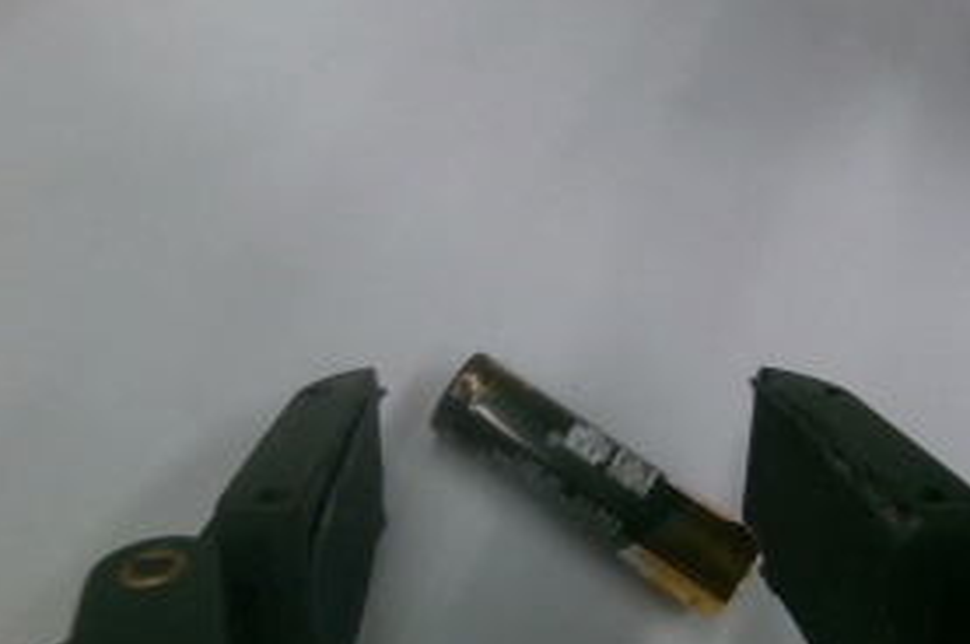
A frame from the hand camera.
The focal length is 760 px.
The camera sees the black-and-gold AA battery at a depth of 11 centimeters.
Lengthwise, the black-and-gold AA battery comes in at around 5 centimeters.
